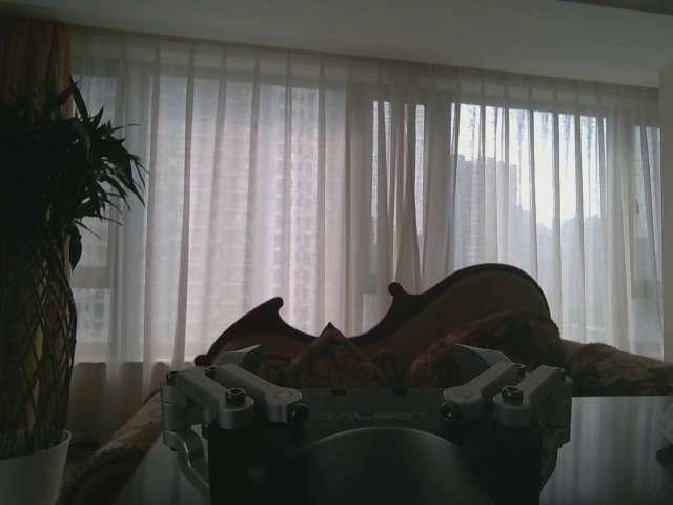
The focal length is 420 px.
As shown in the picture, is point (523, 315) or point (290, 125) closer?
point (523, 315)

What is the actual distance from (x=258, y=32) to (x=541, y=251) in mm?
2173

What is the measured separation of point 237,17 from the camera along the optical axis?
6.686 feet

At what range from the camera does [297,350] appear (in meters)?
1.664

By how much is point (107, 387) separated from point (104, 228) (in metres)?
0.888

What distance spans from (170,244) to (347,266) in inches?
40.57

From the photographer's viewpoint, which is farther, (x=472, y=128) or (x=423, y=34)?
(x=472, y=128)

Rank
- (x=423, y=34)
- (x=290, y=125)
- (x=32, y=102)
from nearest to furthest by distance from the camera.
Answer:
(x=32, y=102)
(x=423, y=34)
(x=290, y=125)

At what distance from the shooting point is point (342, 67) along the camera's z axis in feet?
8.358

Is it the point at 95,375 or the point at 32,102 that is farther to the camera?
the point at 95,375

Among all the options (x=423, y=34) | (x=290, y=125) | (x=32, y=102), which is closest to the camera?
(x=32, y=102)

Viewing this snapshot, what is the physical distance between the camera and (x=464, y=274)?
6.484ft

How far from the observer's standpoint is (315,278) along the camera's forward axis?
2.470 metres

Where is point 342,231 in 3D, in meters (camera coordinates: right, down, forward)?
(0.033, -0.145, 2.507)

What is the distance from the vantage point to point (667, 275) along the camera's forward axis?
2.247m

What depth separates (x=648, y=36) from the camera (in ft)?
6.617

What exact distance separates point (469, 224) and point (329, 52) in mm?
1352

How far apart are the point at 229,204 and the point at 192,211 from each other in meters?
0.212

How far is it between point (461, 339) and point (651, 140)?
7.728ft

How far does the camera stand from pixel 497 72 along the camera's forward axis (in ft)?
8.895

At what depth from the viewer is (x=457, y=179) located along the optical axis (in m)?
2.650

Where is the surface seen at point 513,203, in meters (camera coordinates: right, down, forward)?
(1.161, -0.343, 2.699)

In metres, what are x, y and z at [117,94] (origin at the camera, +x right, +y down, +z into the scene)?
(-1.254, -0.923, 2.346)
